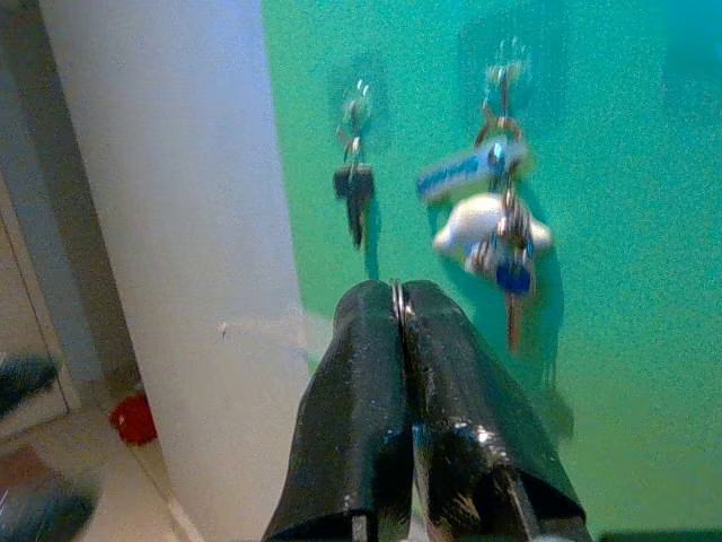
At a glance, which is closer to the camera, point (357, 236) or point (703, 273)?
point (703, 273)

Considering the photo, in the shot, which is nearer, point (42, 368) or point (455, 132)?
point (42, 368)

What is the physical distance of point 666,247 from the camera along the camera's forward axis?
0.17 meters

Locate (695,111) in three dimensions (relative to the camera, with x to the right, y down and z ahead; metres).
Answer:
(0.119, -0.056, 0.158)

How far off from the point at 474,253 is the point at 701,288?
0.09 meters

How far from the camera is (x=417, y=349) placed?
0.07m

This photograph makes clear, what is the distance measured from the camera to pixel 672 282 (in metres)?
0.18

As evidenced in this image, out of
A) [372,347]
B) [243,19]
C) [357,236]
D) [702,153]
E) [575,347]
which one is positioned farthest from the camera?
[243,19]

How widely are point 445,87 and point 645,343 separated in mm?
150

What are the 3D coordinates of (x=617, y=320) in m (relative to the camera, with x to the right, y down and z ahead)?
(0.112, 0.023, 0.194)

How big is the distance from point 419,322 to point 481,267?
139mm

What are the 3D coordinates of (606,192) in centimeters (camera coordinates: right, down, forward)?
(10.2, -3.1, 18.5)

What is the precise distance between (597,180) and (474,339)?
145 mm

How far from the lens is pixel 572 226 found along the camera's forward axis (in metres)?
0.20

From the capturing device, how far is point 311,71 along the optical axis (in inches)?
11.69

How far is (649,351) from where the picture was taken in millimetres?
188

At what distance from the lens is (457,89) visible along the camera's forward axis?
22.1 cm

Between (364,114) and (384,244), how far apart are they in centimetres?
8.0

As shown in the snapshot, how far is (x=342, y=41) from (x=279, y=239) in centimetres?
17.3

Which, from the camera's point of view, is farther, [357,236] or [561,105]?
[357,236]

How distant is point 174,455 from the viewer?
0.91m

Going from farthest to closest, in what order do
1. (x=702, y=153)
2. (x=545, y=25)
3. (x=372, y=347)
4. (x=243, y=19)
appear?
(x=243, y=19), (x=545, y=25), (x=702, y=153), (x=372, y=347)

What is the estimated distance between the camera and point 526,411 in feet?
0.21
